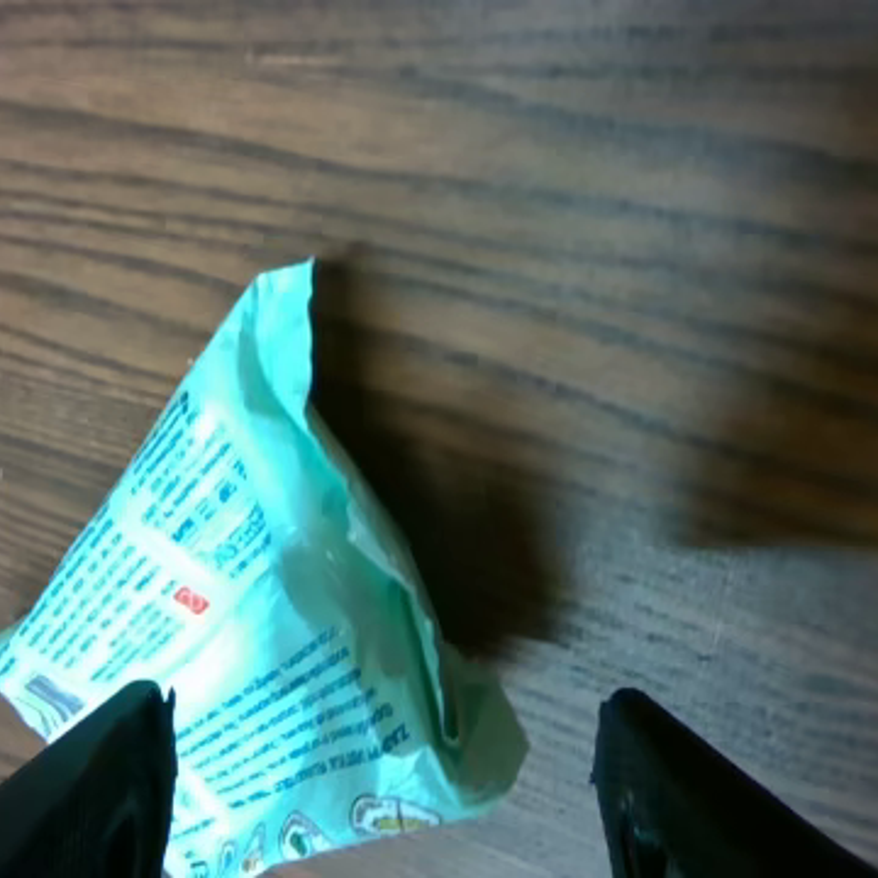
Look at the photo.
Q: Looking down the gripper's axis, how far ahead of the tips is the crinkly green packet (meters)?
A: Approx. 0.009 m
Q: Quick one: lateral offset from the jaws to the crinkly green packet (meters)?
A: Left 0.010 m
